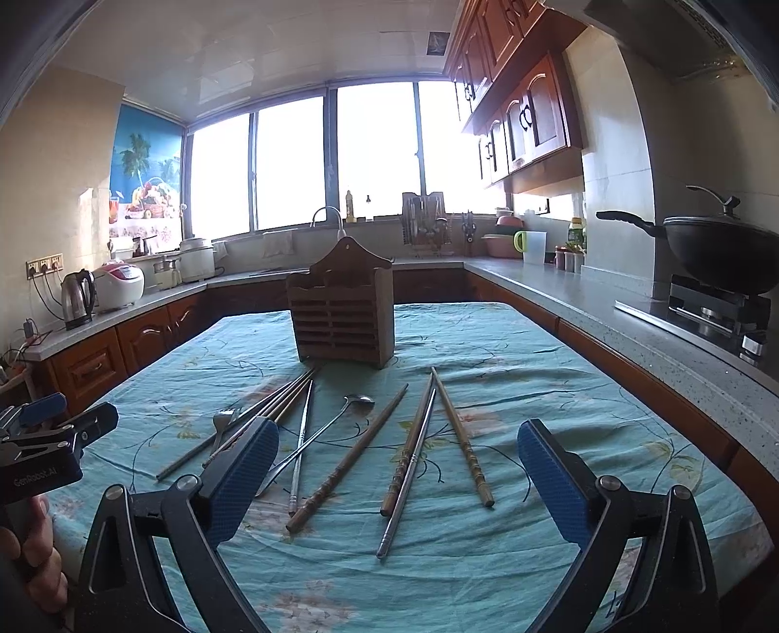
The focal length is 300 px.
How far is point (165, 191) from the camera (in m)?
1.628
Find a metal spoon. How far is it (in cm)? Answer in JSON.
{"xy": [360, 399], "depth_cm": 32.2}
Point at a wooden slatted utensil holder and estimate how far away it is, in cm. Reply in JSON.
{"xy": [341, 319], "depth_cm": 40.6}
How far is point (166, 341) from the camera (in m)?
1.099
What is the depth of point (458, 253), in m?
1.759
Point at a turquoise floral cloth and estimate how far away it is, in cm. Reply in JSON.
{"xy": [511, 351], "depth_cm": 43.3}
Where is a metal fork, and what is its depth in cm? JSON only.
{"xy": [222, 422], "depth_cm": 26.8}
